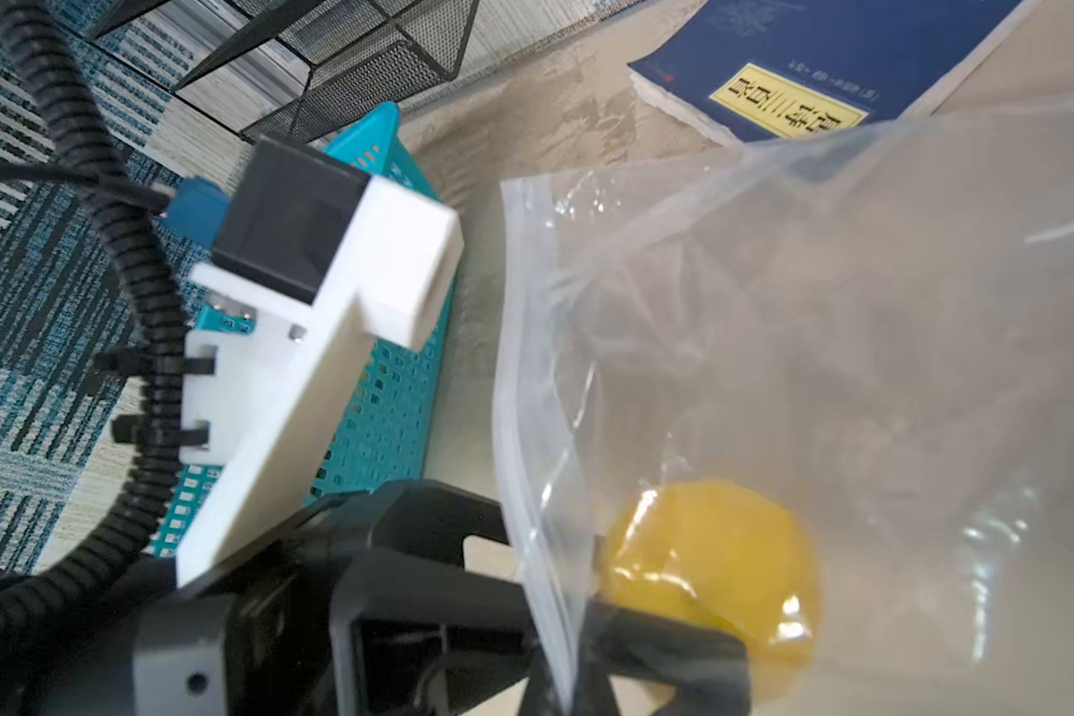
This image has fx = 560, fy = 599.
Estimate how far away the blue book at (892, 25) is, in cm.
30.0
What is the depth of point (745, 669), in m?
0.111
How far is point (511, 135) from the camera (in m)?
0.502
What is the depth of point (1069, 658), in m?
0.173
